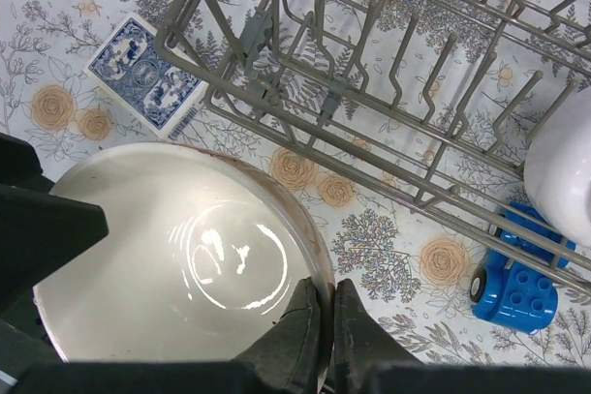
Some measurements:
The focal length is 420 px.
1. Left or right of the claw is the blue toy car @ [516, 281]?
Right, no doubt.
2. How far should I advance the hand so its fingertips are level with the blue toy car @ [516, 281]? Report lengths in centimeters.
Roughly 8.7 cm ahead of the tips.
